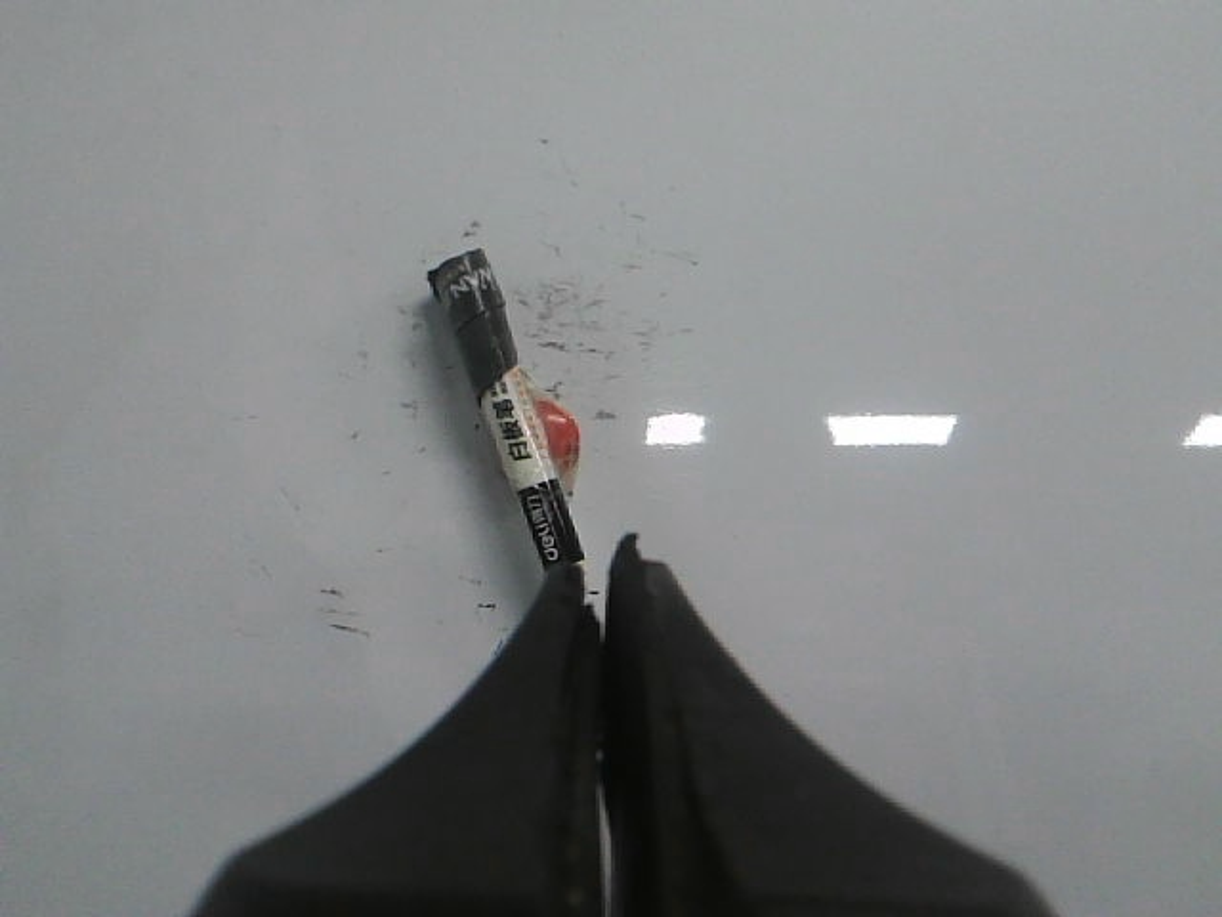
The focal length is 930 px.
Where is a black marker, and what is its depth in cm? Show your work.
Location: (464, 287)
Edges: (485, 421), (533, 402)
Span in pixels = sqrt((533 - 485)**2 + (421 - 402)**2) = 52 px
Physical span ~ 1.7 cm
Distance from the camera = focal length * physical span / span in pixels = 930 * 1.7 / 52 = 30.4 cm
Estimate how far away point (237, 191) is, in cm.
33.8
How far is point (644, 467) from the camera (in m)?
0.33
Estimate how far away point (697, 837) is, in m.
0.06
